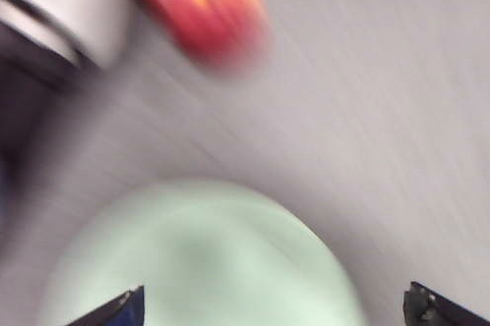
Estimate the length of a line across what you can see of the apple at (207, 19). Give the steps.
Real size ≈ 8.1 cm
Edges: (157, 19), (265, 19)
Apparent size = 265 - 157 = 108 px
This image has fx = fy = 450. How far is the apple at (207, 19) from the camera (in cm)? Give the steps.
Distance = focal length · real size / apparent size = 450 · 8.1 / 108 = 33.8 cm
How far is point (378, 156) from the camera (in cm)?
29.6
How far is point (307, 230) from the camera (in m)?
0.288
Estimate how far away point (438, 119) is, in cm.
29.2
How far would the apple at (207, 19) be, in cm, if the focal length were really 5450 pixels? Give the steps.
Distance = focal length · real size / apparent size = 5450 · 8.1 / 108 = 408.8 cm
